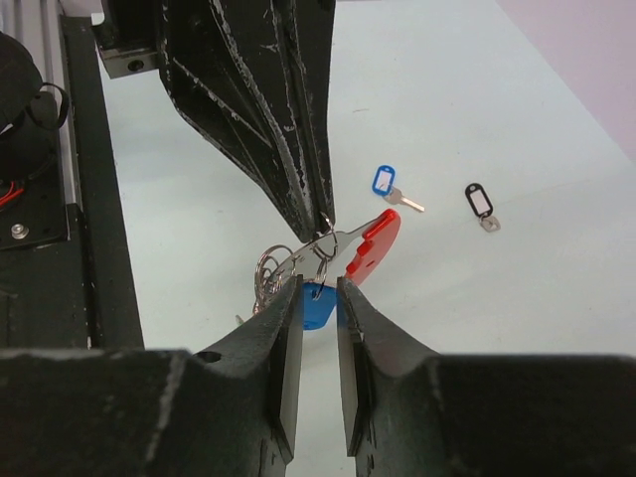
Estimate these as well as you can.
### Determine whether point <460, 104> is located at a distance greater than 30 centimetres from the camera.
Yes

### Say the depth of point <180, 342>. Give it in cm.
Roughly 35.1 centimetres.

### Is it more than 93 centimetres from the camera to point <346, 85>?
No

